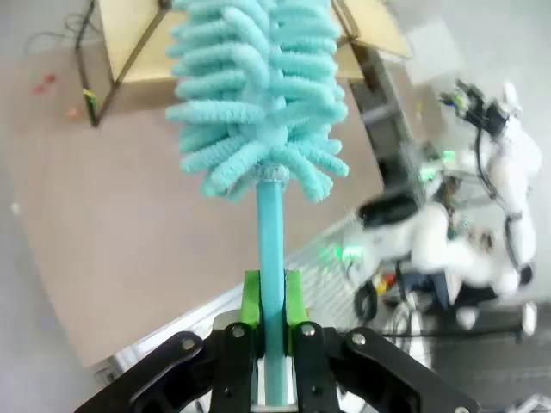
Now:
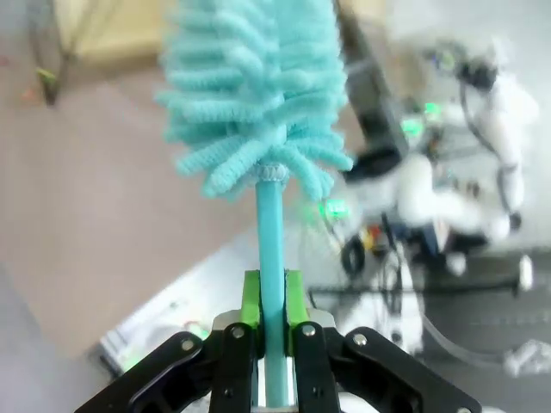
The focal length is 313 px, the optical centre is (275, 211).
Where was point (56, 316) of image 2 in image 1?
[78, 325]
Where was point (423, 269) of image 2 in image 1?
[433, 322]
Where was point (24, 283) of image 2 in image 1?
[51, 290]
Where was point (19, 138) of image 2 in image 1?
[61, 153]
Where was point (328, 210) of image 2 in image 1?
[344, 254]
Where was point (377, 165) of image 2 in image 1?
[394, 213]
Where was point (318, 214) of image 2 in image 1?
[335, 257]
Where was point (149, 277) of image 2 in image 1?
[171, 300]
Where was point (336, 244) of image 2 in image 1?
[350, 290]
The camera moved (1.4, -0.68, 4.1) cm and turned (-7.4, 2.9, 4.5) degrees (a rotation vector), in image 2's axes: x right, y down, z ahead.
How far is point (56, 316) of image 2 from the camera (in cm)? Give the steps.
Same point in image 1: (78, 325)
Lens distortion: too large to triangulate
Depth ≈ 40.6 cm
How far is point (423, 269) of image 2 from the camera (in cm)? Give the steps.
Same point in image 1: (433, 322)
Lens distortion: too large to triangulate
Depth ≈ 273.8 cm
